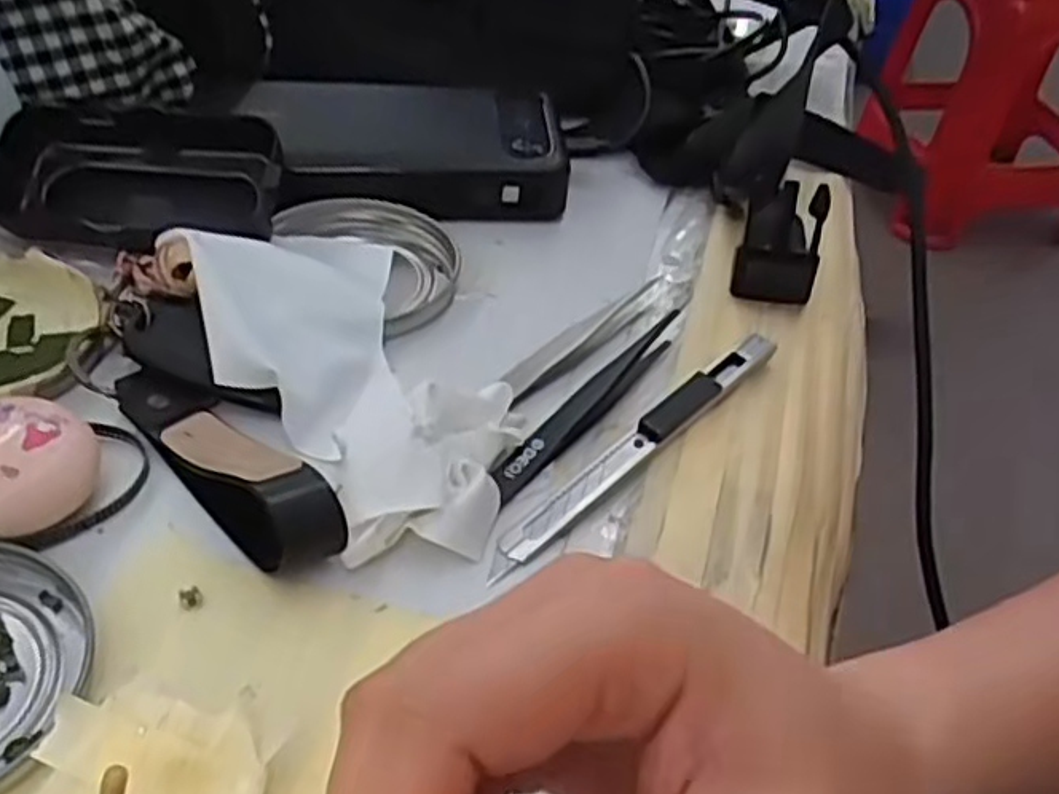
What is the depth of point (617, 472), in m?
0.304
